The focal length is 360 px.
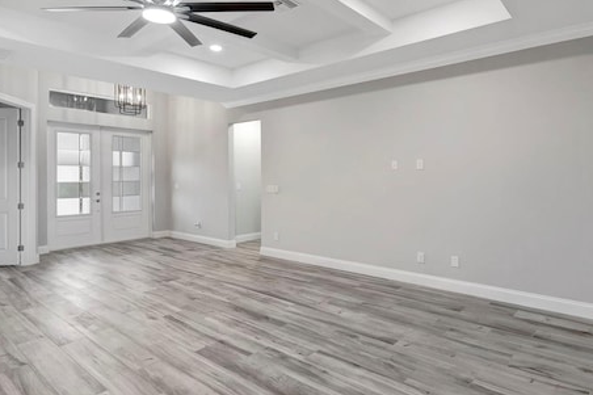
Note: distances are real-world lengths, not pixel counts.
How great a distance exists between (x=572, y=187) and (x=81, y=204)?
821cm

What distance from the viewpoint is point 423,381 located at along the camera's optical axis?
8.13ft

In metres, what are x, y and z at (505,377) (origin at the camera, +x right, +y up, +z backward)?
(1.43, -1.21, -2.48)

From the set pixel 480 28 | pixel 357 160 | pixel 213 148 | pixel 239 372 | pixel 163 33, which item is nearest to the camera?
pixel 239 372

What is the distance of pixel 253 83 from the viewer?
5.52 m

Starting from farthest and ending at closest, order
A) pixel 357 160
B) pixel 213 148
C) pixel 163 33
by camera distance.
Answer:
pixel 213 148
pixel 357 160
pixel 163 33

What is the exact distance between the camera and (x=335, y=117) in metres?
5.34

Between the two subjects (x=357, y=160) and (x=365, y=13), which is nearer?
(x=365, y=13)

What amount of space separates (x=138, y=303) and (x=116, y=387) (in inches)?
67.2

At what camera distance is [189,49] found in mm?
4889

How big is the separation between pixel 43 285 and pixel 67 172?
127 inches

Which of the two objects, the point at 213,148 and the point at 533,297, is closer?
the point at 533,297

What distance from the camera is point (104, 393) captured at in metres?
2.51

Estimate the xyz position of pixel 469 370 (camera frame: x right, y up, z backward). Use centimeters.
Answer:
(122, -121, -258)

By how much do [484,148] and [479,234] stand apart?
96cm

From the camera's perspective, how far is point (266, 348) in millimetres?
3034

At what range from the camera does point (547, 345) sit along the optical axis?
114 inches

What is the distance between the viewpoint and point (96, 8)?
110 inches

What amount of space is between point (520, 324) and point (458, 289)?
0.92 meters

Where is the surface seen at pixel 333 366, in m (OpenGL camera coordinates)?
(0.28, -1.21, -2.72)

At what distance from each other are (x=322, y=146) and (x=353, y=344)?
320 centimetres

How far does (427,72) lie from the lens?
14.1 feet

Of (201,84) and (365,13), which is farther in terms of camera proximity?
(201,84)
